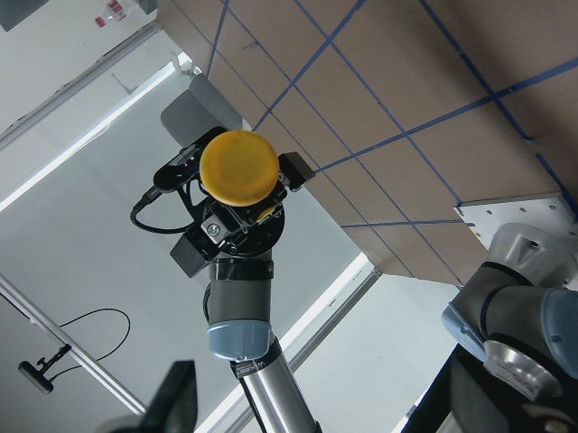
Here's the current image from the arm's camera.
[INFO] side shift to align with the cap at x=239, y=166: Left 2 inches
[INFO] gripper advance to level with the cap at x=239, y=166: 5 inches
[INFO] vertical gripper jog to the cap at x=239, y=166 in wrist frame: Up 3 inches
